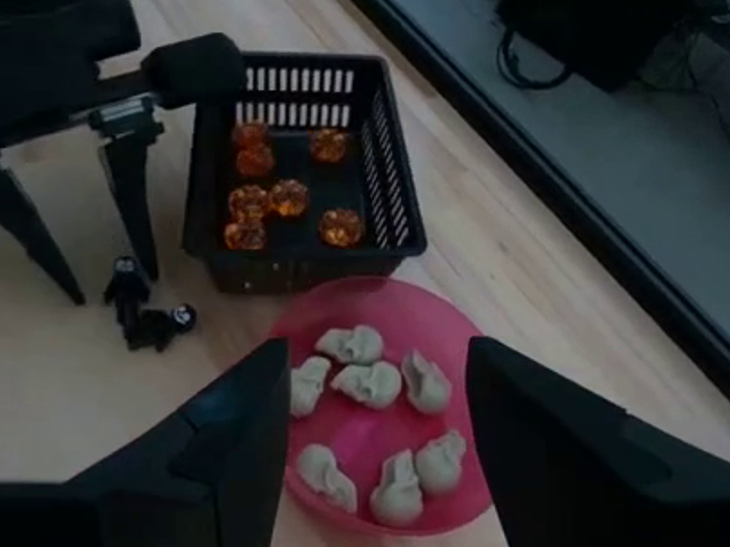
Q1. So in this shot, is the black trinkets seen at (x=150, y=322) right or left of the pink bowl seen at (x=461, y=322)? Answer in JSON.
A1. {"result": "left"}

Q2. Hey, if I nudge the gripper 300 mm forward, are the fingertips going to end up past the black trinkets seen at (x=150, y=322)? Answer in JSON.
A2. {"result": true}

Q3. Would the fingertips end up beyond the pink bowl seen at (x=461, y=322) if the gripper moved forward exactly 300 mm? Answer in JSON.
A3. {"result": true}

